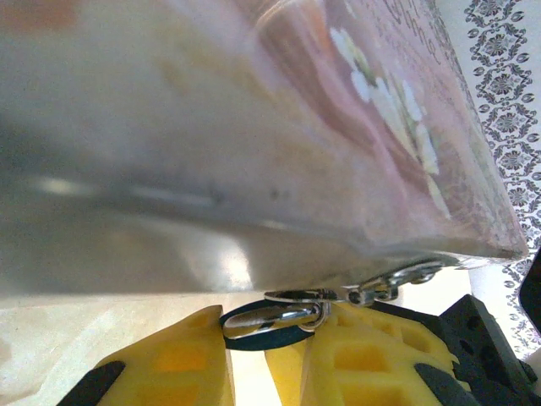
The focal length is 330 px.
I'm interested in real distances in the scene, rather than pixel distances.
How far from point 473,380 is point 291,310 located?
0.085 m

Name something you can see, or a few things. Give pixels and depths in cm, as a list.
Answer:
- padlock (275,325): 7.8 cm

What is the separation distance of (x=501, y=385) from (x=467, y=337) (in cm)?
2.4

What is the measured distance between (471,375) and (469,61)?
1.866 feet

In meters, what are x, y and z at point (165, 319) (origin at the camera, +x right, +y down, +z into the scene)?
(-0.044, 0.050, 0.146)

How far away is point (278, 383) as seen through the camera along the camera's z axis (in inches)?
4.71

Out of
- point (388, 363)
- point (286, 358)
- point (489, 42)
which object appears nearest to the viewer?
point (388, 363)

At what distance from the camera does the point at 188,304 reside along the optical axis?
0.155 m

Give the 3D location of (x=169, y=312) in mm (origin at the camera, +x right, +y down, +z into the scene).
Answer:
(-42, 47, 147)

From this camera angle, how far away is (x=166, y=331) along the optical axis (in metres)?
0.076

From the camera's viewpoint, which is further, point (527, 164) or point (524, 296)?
point (527, 164)

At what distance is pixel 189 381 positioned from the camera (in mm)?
59

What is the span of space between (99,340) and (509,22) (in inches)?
25.56

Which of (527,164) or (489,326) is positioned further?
(527,164)

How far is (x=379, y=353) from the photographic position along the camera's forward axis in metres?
0.069

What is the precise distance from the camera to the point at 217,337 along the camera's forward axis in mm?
74

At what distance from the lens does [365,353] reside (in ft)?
0.234

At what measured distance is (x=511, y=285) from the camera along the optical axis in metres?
0.559
